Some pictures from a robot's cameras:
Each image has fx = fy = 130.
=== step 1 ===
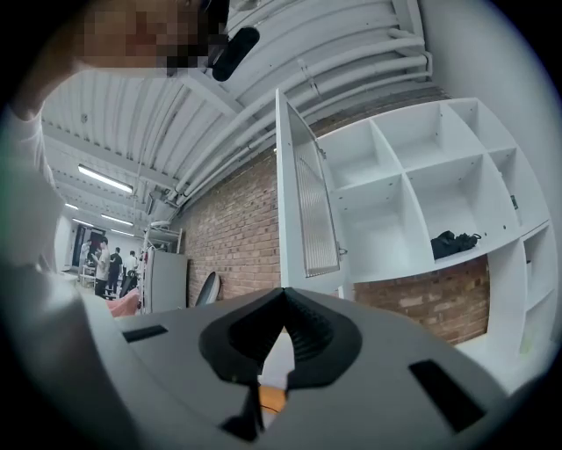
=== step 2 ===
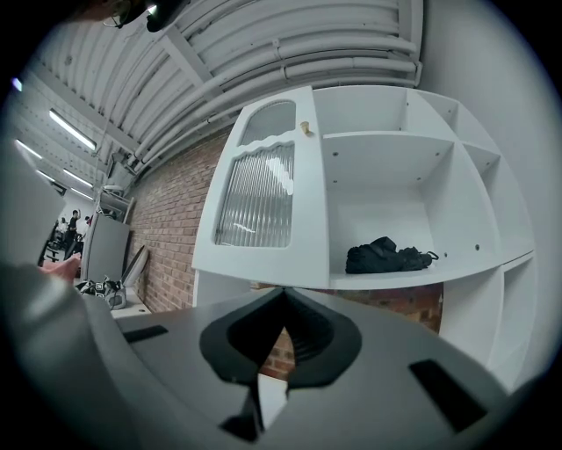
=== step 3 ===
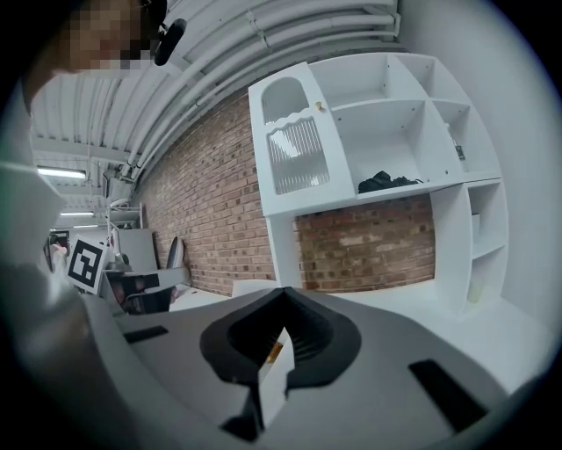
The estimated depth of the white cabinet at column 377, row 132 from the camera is 1.5ft.
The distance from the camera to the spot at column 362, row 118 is 1.3ft.
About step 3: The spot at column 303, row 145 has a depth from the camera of 1.3ft.
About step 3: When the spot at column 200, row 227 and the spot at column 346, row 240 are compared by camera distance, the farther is the spot at column 200, row 227.
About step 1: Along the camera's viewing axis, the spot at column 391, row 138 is 1.7ft out.
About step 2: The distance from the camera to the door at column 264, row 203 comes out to 0.9ft.
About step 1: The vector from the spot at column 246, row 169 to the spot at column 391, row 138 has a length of 4.5ft.
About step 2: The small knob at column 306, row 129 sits 0.9ft from the camera.
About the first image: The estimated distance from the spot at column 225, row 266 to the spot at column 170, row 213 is 9.2ft.
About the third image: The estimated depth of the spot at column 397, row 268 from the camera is 1.8ft.
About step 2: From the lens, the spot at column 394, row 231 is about 1.2ft away.
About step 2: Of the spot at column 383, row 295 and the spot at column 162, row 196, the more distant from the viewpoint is the spot at column 162, row 196.
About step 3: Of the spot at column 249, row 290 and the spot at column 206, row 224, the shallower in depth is the spot at column 249, row 290.
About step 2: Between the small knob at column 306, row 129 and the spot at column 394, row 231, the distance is 1.3ft.
